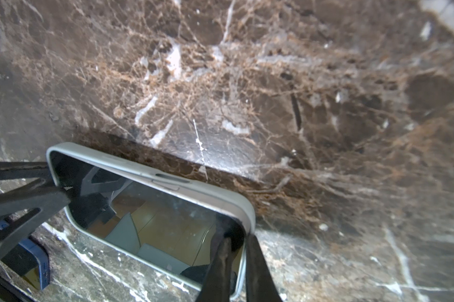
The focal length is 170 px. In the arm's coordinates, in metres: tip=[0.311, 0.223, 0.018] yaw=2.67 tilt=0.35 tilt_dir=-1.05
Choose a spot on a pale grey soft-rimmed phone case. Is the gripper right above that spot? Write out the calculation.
Pale grey soft-rimmed phone case: at (222, 200)
Spot straight below the gripper: (237, 244)
Error right in the image ≈ -0.009 m
Error up in the image ≈ 0.022 m
Image right, in the arm's axes = (cos(yaw), sin(yaw)) = (cos(2.67), sin(2.67)) = (-0.891, 0.454)
Image up, in the arm's axes = (-sin(yaw), cos(yaw)) = (-0.454, -0.891)
Move = error right × image right + error up × image up = -0.009 × (-0.891, 0.454) + 0.022 × (-0.454, -0.891) = (-0.002, -0.024) m
New position = tip + move = (0.311, 0.223) + (-0.002, -0.024) = (0.309, 0.199) m
Length of the move = √((-0.002)² + (-0.024)²) = 0.024 m
Lined up (within 0.02 m)? 0.024 ≥ 0.02, so no
